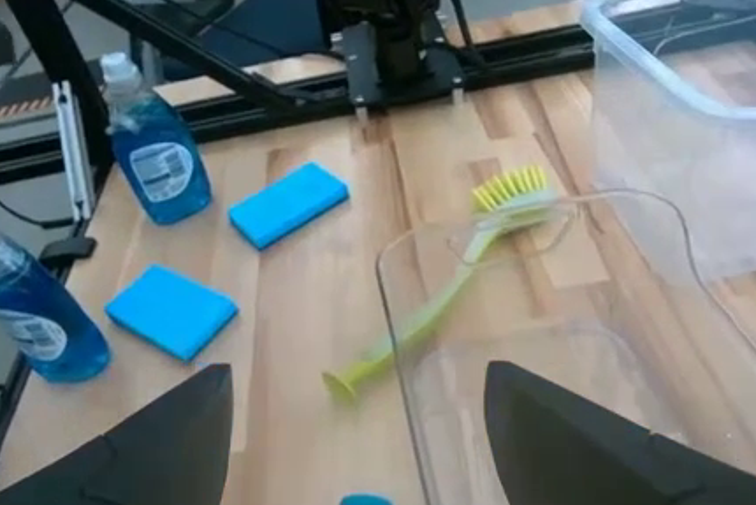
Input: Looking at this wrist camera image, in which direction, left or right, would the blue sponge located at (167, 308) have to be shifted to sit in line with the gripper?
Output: right
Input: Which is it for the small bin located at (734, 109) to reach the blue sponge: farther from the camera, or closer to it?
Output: farther
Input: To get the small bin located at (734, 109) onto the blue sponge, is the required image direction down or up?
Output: down
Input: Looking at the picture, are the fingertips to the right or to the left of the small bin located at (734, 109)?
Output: left
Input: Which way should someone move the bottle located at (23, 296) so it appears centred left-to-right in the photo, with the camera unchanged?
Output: right
